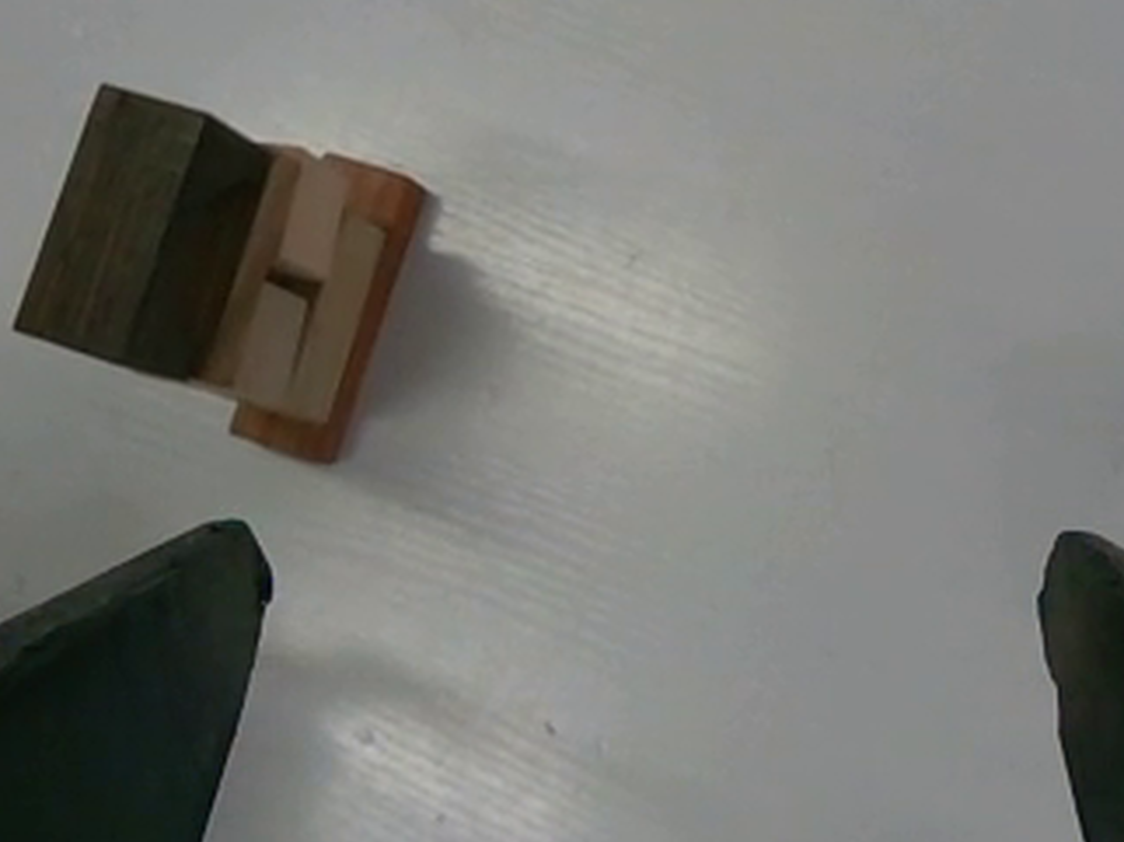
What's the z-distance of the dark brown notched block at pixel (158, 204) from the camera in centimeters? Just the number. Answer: 30.4
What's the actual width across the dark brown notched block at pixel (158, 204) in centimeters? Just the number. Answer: 4.2
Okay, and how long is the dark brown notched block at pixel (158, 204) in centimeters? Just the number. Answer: 5.8
